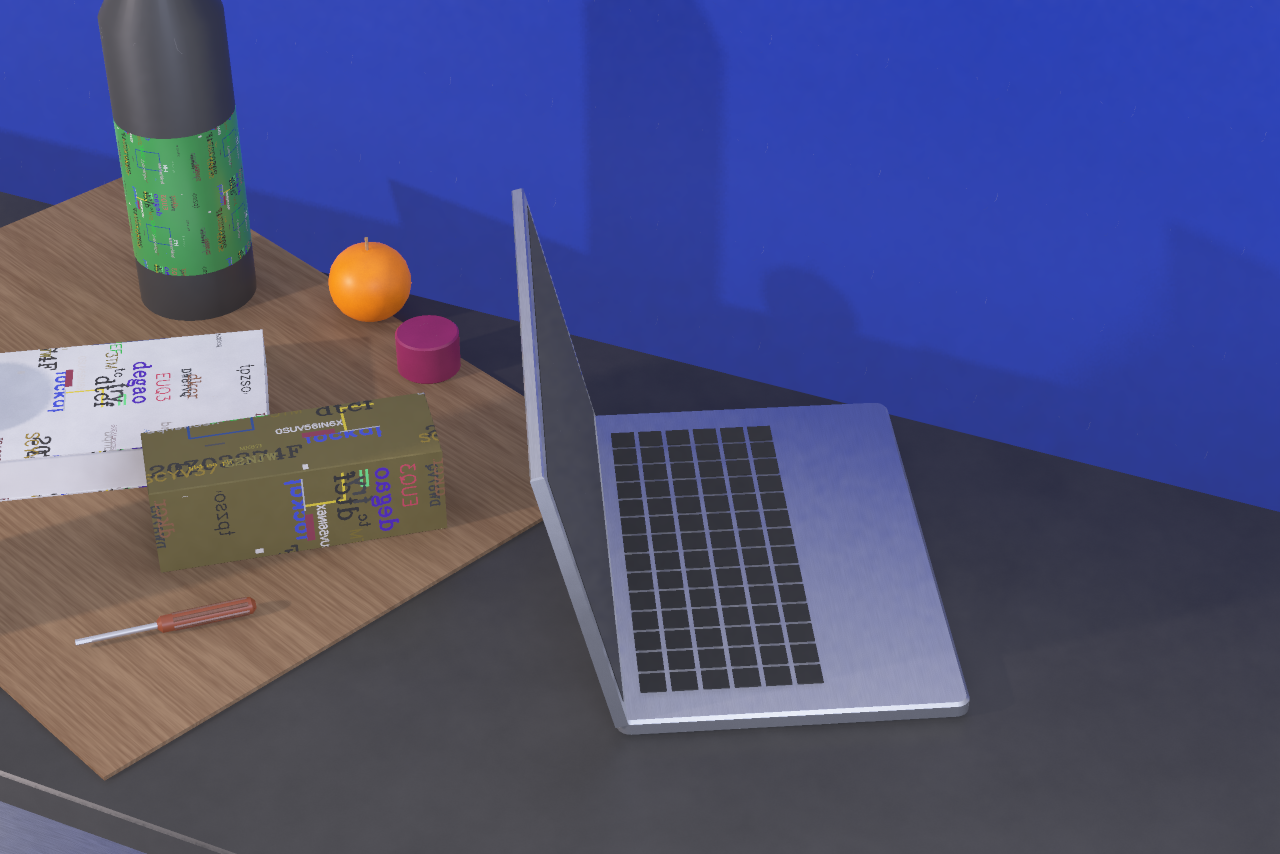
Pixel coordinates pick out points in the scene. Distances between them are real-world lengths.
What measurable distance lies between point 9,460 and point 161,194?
0.797 ft

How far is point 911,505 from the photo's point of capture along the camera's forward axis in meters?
1.505

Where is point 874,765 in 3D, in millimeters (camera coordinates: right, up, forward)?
(137, -198, 1325)

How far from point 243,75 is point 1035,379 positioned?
77.1 cm

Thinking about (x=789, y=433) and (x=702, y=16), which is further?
(x=702, y=16)

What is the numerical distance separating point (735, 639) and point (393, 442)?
0.261 metres

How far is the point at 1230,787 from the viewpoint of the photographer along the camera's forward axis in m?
1.311

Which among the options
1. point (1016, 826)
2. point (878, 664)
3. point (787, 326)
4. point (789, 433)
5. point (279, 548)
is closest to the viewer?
point (1016, 826)

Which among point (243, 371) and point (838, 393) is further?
point (838, 393)

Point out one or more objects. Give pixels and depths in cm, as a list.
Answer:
- screwdriver (186, 619): 141.2 cm
- laptop (731, 549): 146.6 cm

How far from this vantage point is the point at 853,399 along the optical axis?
198.7 centimetres

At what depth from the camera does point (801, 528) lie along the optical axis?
4.873 ft

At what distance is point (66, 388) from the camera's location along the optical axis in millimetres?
1572

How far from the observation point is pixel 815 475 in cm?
153.1

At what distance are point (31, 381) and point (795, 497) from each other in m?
0.539

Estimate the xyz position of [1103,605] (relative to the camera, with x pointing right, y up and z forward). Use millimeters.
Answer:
(295, -114, 1441)

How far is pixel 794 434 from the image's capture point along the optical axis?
1.569m

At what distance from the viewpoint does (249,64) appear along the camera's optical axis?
2.064 metres
